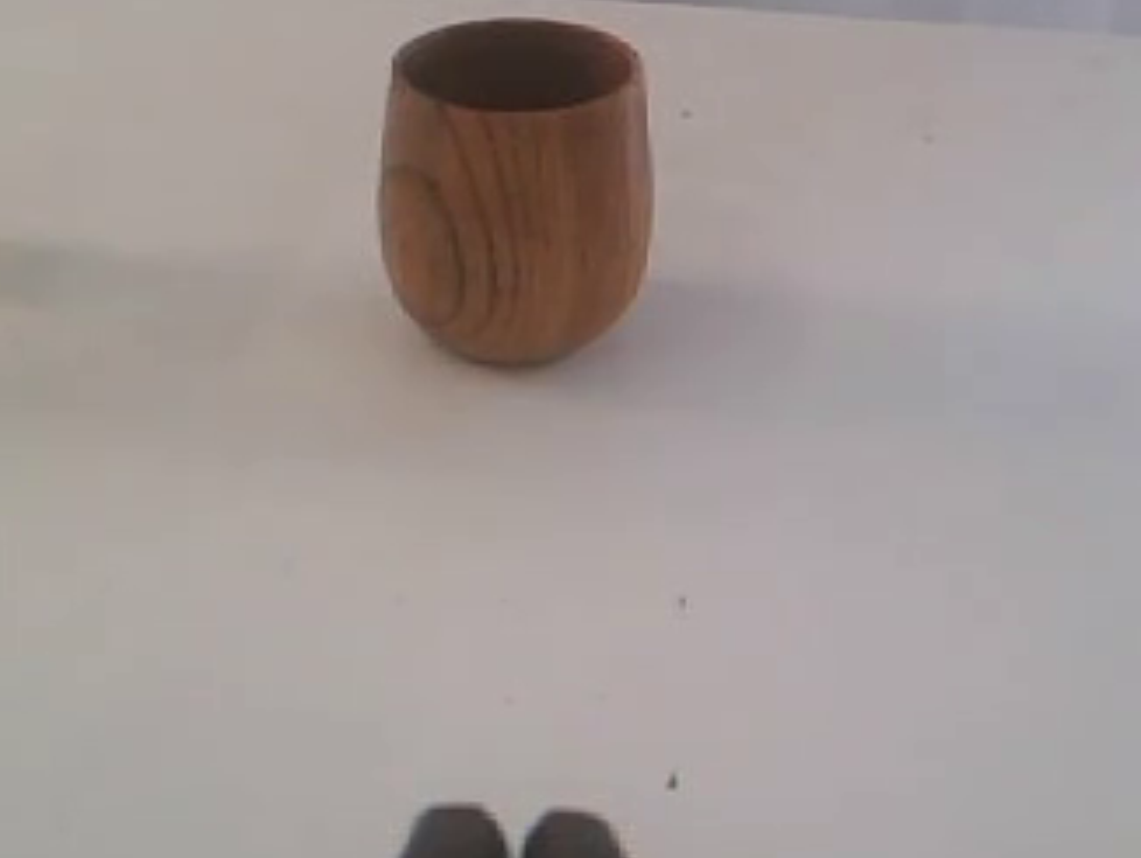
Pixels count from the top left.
Q1. Could you tell me whether the wooden cup would fit into a gap 50 mm wide? True or false?
A1. False

Q2. Where along the depth axis is the wooden cup, counting from the camera? Answer in millimetres.
A2. 465 mm

Q3. From end to end, how long is the wooden cup? Answer in millimetres.
A3. 107 mm

